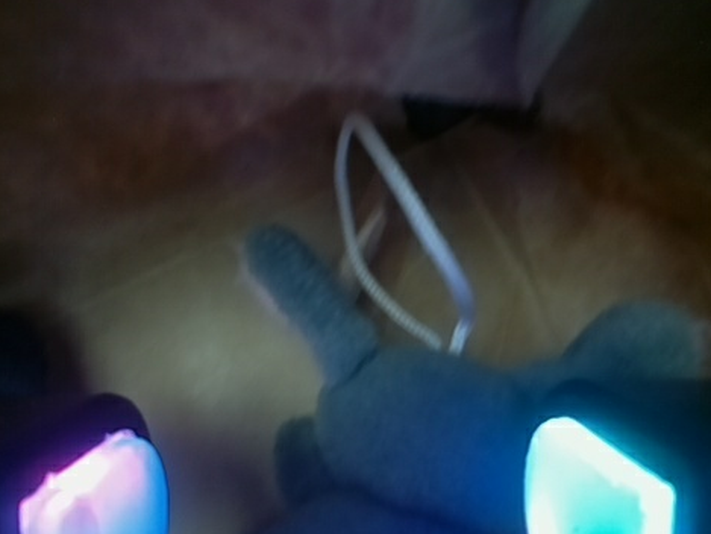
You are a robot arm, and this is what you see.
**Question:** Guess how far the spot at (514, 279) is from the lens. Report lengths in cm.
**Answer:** 11.7

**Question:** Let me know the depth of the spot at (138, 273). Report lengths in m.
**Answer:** 0.109

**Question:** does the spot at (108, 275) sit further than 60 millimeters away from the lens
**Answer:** yes

